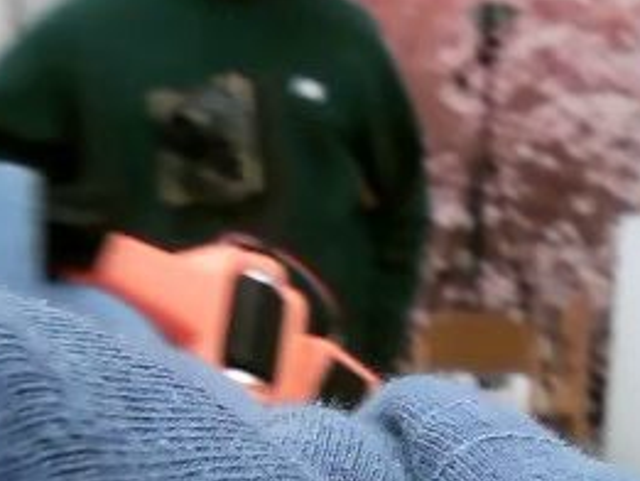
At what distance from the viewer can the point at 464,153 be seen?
3.128 metres

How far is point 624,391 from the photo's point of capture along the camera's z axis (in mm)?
2292

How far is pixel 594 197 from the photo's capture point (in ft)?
9.105

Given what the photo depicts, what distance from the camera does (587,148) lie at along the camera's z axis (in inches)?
109.91

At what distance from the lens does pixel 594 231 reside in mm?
2778

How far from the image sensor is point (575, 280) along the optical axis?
2.832 m

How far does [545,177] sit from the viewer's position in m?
2.905
